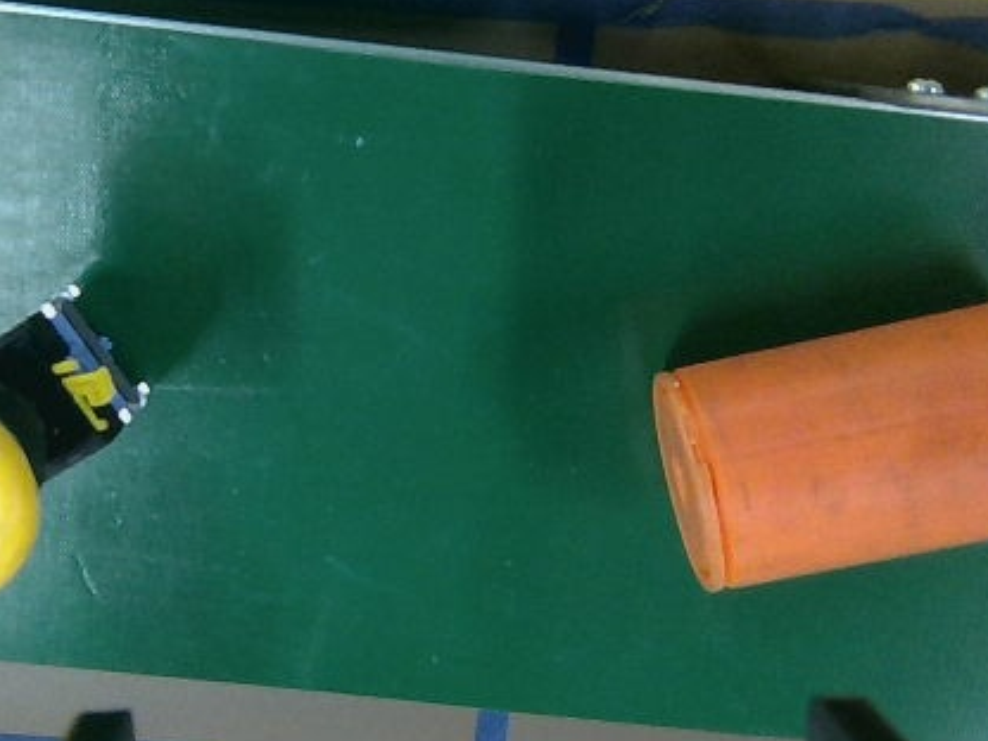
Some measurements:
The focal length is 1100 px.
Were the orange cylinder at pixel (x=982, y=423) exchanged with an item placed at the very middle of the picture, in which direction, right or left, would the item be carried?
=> right
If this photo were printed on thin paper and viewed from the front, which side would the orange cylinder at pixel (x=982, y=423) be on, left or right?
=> right
